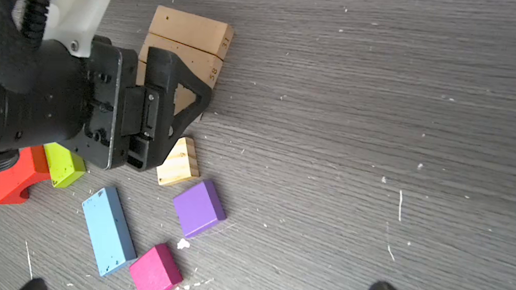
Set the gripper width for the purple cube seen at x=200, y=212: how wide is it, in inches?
roughly 1.3 in
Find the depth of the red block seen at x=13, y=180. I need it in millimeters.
roughly 326 mm
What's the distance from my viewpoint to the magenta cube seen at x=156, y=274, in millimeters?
roughly 252 mm
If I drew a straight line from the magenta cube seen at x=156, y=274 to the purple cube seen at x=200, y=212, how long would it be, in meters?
roughly 0.055 m
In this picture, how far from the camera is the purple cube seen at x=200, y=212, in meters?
roughly 0.245 m
